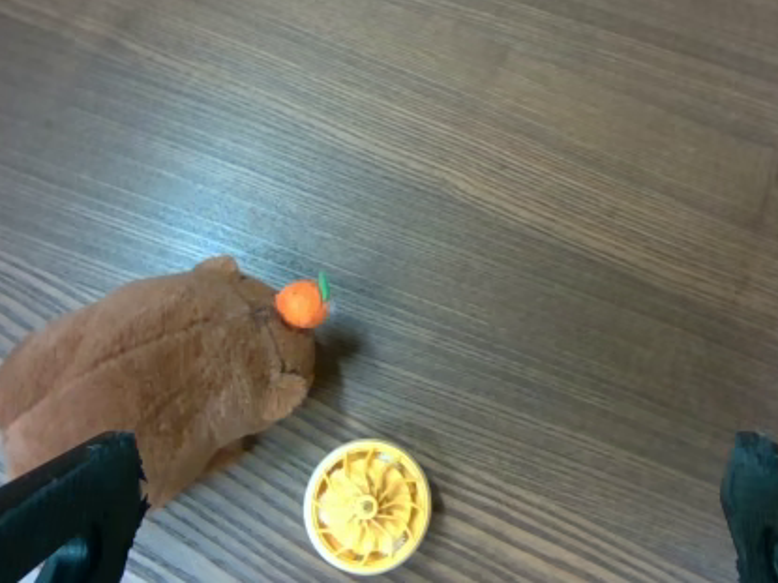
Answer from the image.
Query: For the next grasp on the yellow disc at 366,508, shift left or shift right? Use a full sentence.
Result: From the hand's current position, the yellow disc at 366,508 is to the left.
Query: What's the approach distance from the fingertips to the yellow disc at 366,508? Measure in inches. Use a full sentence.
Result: Moving straight along its axis, the tool tip reaches the level of the yellow disc at 366,508 after 4.0 inches.
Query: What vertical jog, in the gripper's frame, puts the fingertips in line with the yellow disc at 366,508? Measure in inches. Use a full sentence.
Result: The up/down offset of the yellow disc at 366,508 from the tool axis, in gripper coordinates, is 5.1 inches down.
